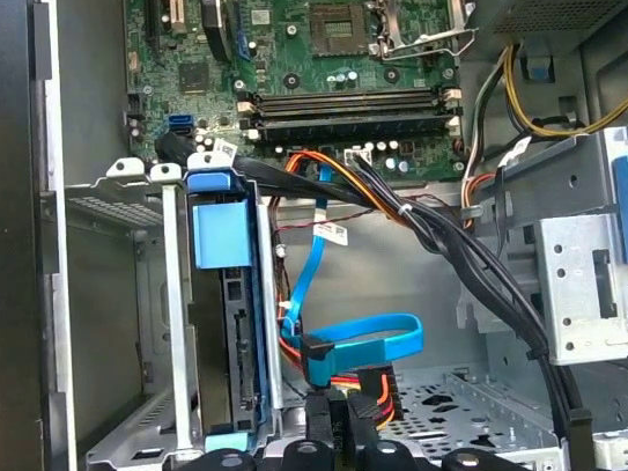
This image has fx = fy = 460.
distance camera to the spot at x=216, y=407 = 18.6 cm.
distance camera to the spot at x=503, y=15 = 30.2 cm.
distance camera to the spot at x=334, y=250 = 35.0 cm.
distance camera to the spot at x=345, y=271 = 35.0 cm.
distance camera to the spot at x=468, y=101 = 35.6 cm.
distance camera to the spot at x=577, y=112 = 36.3 cm.
